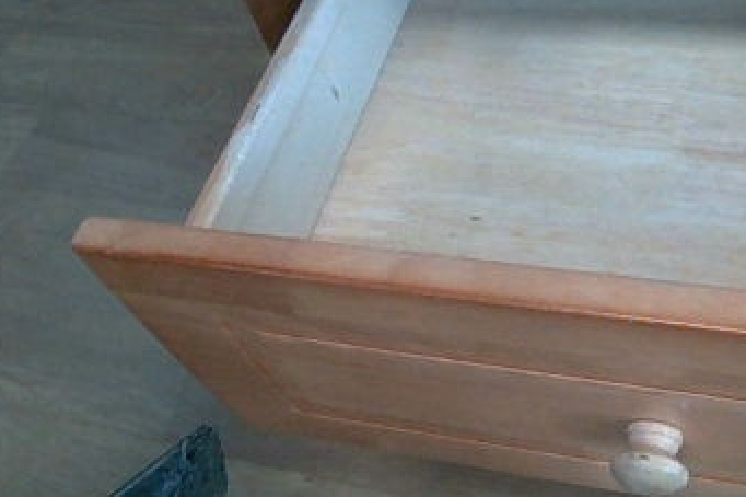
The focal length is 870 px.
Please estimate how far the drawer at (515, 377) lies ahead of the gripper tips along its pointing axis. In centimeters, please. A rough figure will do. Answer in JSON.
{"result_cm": 14}

